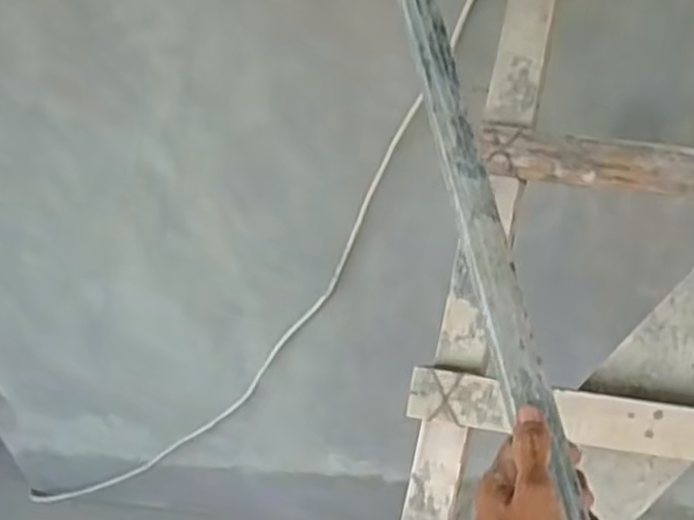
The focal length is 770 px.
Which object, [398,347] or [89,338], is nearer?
[398,347]

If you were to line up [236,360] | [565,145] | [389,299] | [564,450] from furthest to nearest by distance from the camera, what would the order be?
1. [236,360]
2. [389,299]
3. [565,145]
4. [564,450]

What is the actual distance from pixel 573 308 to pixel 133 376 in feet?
3.497

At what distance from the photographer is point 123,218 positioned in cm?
164.8

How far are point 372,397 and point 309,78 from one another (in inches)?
25.76

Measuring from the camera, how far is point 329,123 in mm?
1365

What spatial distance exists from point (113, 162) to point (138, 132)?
0.341 feet

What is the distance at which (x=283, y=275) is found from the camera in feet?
5.119

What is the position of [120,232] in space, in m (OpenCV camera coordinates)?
(-0.427, -0.043, 1.670)

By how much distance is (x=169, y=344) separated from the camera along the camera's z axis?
1803 mm

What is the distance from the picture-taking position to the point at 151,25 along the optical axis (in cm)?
139.7

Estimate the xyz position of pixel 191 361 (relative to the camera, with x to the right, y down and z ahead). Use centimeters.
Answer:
(-33.1, 23.7, 181.2)

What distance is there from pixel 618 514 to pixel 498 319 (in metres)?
0.551

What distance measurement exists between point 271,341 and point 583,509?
125.8 cm

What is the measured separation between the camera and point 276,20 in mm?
1314

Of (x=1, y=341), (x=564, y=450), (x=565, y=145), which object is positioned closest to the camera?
(x=564, y=450)

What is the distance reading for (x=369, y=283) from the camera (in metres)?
1.499

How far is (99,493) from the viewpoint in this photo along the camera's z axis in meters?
2.065

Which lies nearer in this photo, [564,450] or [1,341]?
[564,450]

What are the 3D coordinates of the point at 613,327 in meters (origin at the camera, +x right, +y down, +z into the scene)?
(0.475, 0.120, 1.306)

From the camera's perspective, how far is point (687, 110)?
1.124m

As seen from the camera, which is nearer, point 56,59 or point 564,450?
point 564,450

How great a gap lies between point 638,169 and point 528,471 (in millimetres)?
600
